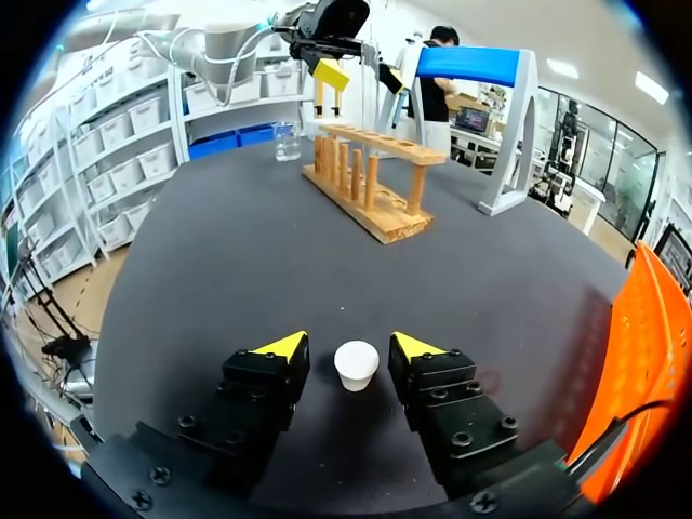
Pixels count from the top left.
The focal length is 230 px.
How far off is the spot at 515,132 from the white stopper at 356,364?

325 millimetres

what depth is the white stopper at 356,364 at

98 millimetres

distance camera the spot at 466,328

141 millimetres

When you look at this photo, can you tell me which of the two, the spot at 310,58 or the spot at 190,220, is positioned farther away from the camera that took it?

the spot at 190,220

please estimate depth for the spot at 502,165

244 millimetres

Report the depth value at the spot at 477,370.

114 millimetres

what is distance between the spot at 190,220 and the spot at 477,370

357 millimetres

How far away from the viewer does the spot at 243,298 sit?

161 millimetres

